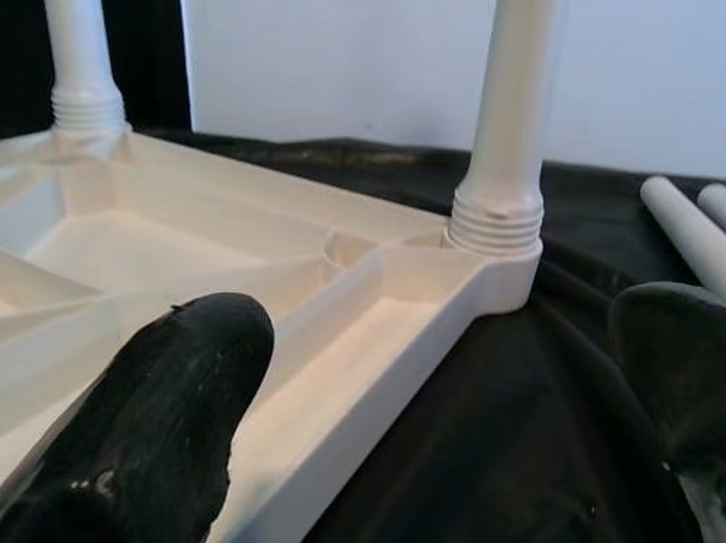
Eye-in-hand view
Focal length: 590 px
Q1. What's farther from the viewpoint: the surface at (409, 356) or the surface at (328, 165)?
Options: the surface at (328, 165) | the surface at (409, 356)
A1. the surface at (328, 165)

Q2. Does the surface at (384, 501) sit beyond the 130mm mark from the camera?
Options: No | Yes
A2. Yes

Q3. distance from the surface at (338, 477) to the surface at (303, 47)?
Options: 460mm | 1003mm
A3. 460mm

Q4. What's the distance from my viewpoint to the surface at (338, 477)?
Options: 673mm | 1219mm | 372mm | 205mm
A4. 205mm

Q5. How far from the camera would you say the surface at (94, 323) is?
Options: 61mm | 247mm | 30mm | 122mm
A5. 247mm

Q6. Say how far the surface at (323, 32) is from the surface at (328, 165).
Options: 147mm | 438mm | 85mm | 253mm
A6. 147mm

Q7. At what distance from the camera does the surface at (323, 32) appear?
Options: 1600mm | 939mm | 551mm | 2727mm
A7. 551mm

